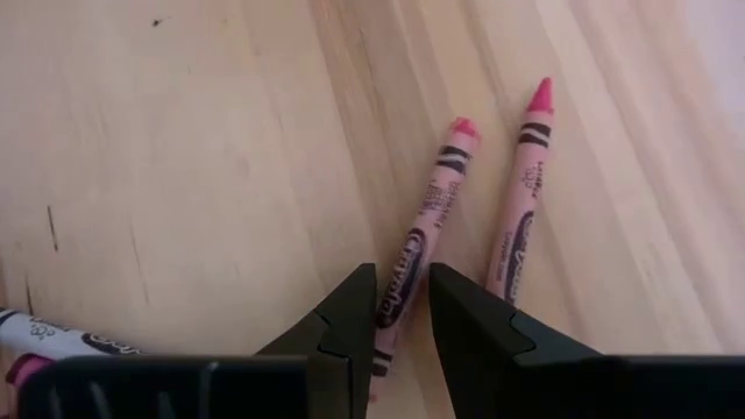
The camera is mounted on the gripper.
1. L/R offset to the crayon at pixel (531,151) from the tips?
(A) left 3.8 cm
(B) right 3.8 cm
(B)
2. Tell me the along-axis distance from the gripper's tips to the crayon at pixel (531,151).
1.7 cm
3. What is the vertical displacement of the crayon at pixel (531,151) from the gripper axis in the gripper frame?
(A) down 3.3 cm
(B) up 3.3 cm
(B)
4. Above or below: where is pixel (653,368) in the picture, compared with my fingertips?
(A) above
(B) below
(B)
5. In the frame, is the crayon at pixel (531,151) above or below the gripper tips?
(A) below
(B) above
(B)
